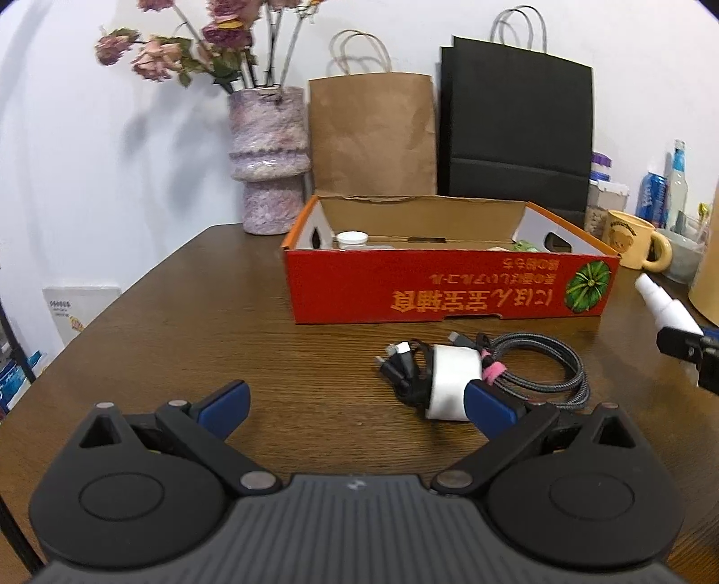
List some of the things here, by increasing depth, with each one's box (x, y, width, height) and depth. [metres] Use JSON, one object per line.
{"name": "white power adapter", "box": [426, 345, 56, 76], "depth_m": 0.177}
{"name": "gray braided cable", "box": [489, 332, 101, 78], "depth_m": 0.204}
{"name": "red cardboard box", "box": [283, 195, 337, 128], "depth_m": 0.263}
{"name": "dried pink flower", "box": [132, 37, 50, 44], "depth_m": 0.305}
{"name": "dried pink flower", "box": [202, 23, 51, 25], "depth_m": 0.316}
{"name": "yellow mug", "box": [603, 211, 70, 61], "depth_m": 0.405}
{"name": "black paper bag", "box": [438, 37, 155, 189], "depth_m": 0.426}
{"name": "white round container", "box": [336, 231, 32, 18], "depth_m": 0.452}
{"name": "pink stone vase", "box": [229, 87, 82, 148], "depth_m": 0.462}
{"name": "brown paper bag", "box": [309, 31, 127, 165], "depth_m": 0.496}

